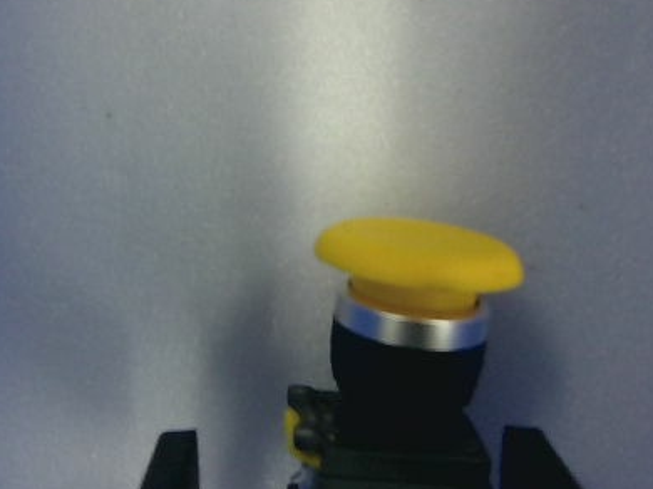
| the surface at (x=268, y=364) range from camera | 0.174 m |
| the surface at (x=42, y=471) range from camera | 0.174 m |
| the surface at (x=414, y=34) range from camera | 0.163 m |
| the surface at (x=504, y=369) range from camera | 0.177 m |
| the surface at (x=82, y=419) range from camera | 0.173 m |
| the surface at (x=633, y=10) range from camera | 0.165 m |
